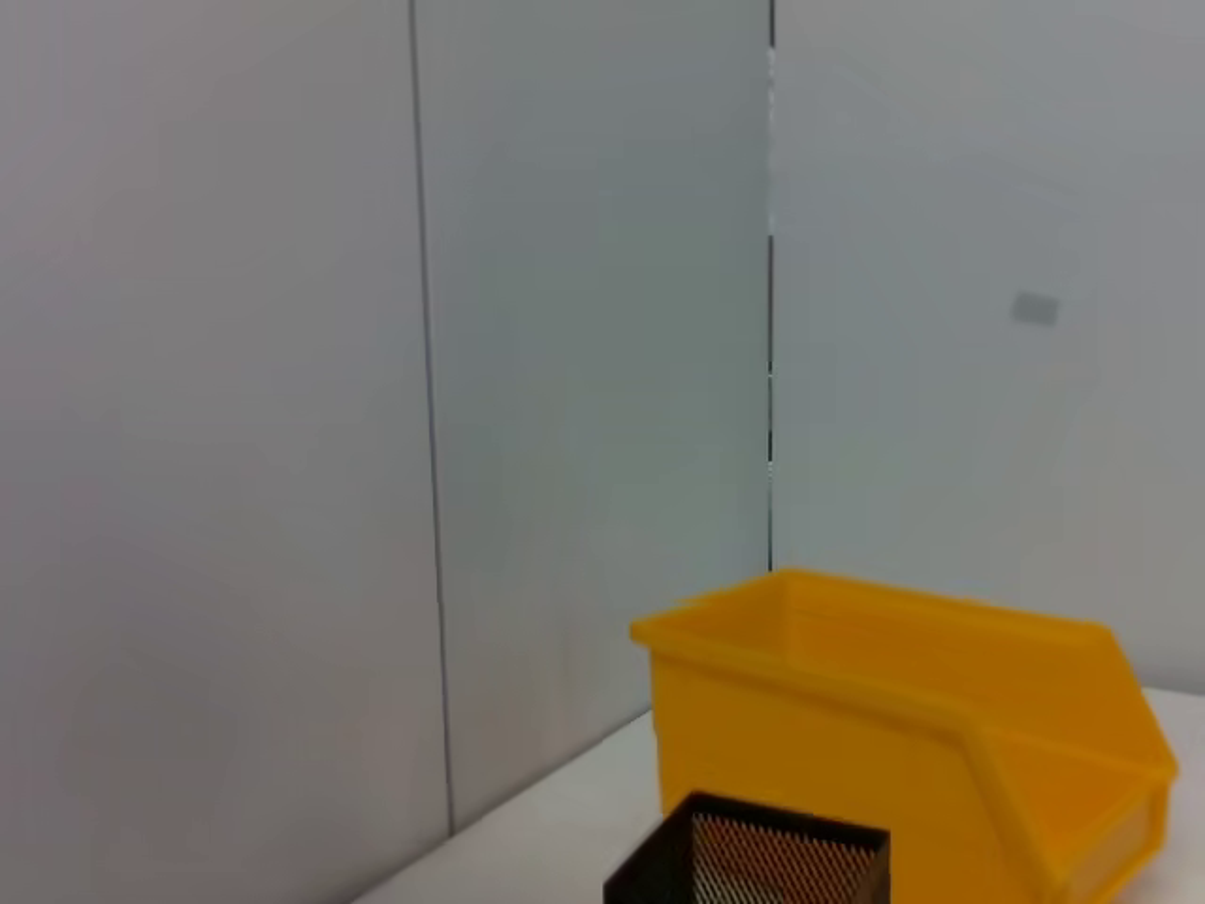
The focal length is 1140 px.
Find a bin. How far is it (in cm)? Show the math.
Pixel: (904, 716)
Edge pixels: (654, 701), (1165, 794)
Size in pixels = sqrt((1165 - 654)^2 + (794 - 701)^2) = 519 px
True size ≈ 23.5 cm
Depth = focal length * true size / size in pixels = 1140 * 23.5 / 519 = 51.6 cm
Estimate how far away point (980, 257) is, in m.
0.828
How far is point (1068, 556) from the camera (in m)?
0.833
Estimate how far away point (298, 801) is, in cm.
52.4
